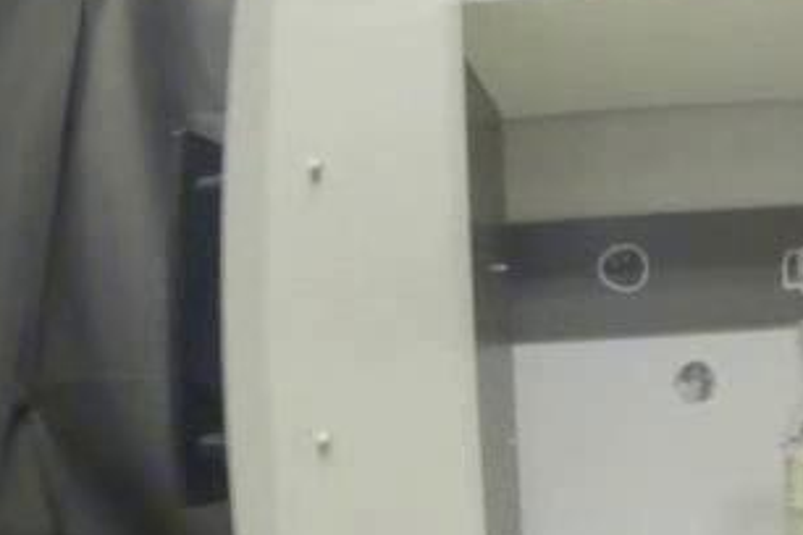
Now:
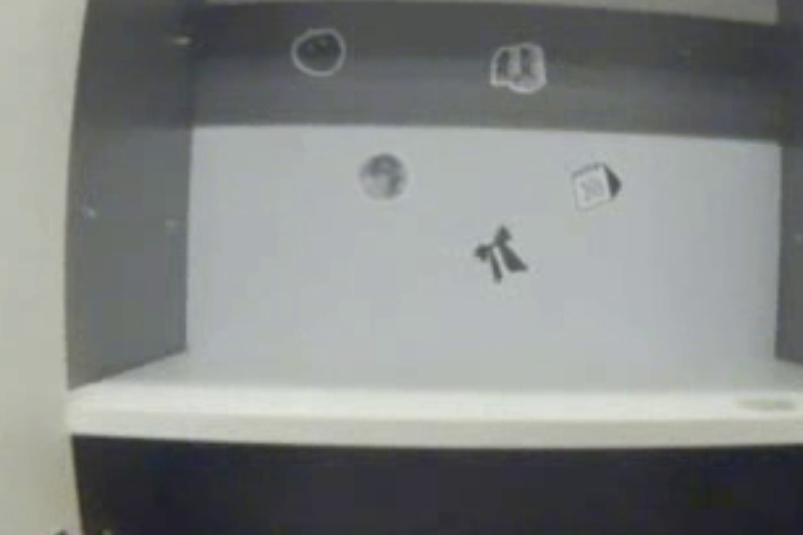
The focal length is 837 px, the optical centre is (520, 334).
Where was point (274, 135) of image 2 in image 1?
[590, 350]
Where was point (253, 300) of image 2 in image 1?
[586, 509]
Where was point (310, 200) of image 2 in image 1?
[631, 410]
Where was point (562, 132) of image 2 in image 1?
out of view
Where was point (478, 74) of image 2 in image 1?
[771, 279]
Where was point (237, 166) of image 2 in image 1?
[559, 382]
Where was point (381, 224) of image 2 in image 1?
[698, 427]
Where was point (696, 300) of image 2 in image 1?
out of view
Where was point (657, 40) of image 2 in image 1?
out of view
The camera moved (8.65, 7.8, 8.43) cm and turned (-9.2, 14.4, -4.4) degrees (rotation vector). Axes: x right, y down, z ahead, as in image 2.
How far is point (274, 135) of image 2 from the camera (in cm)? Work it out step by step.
Same point in image 1: (590, 350)
Lens distortion: too large to triangulate
Depth by eye ≈ 67.7 cm
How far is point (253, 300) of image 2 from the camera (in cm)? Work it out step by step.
Same point in image 1: (586, 509)
Lens distortion: too large to triangulate
Depth by eye ≈ 69.2 cm
